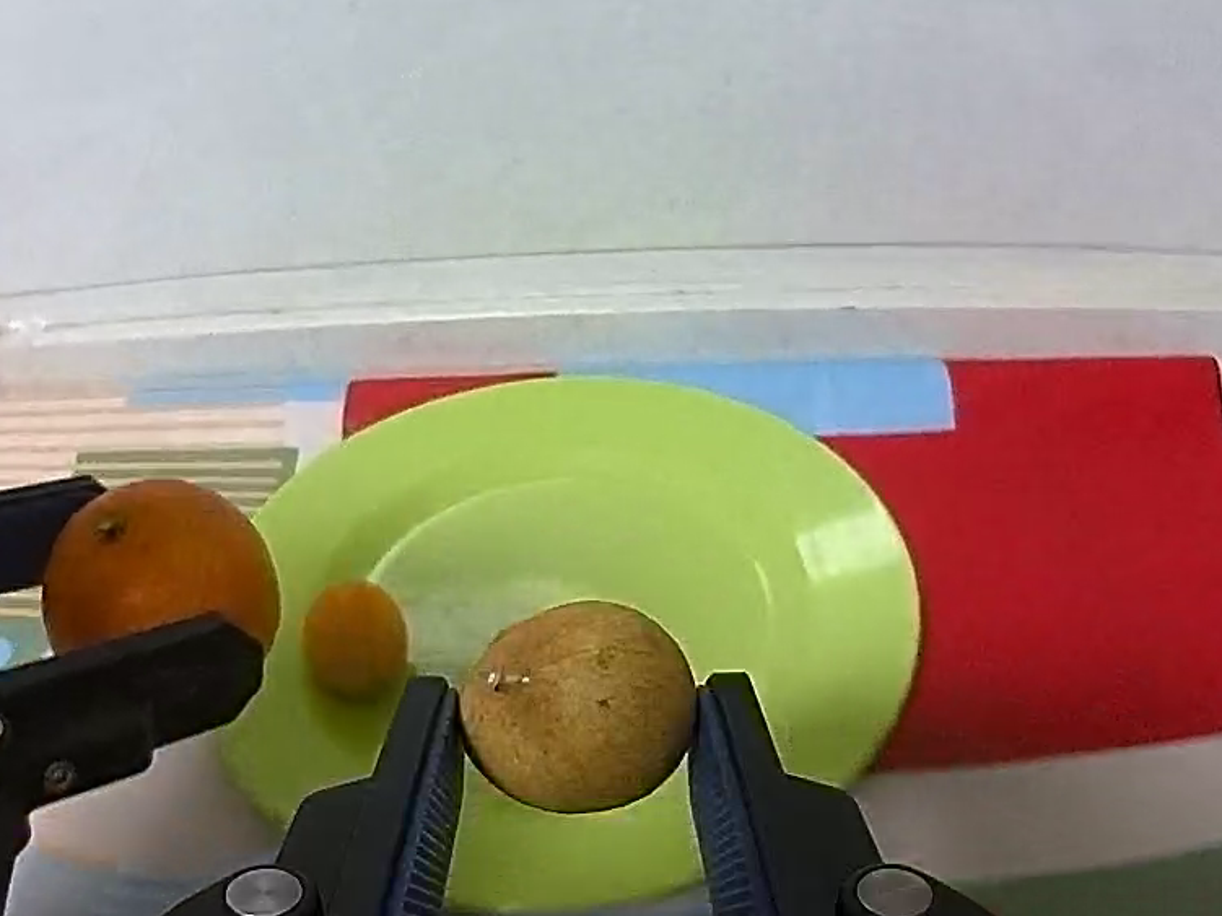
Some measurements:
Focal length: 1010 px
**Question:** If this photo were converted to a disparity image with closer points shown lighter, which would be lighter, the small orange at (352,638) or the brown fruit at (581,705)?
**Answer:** the brown fruit

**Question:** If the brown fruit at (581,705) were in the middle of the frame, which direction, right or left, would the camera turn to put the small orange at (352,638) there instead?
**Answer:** left

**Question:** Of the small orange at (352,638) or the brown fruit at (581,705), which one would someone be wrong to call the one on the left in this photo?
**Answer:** the brown fruit

